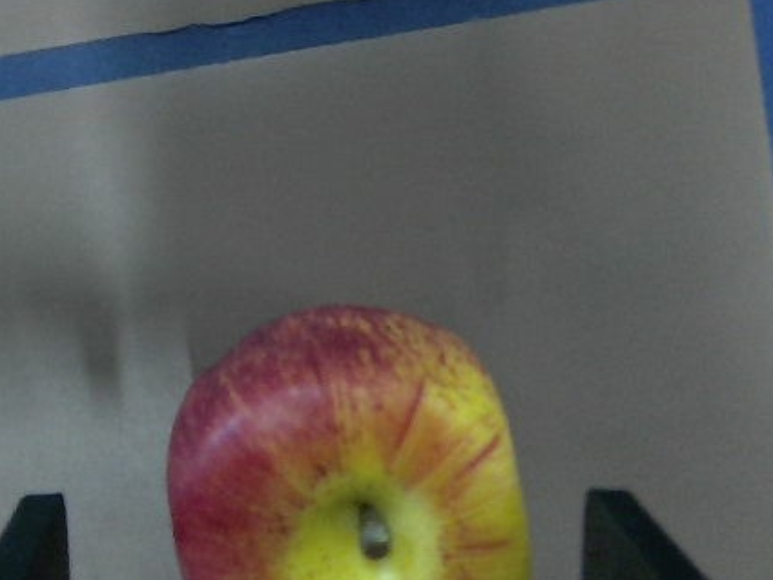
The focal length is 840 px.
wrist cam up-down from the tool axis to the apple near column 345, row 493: 1 centimeter up
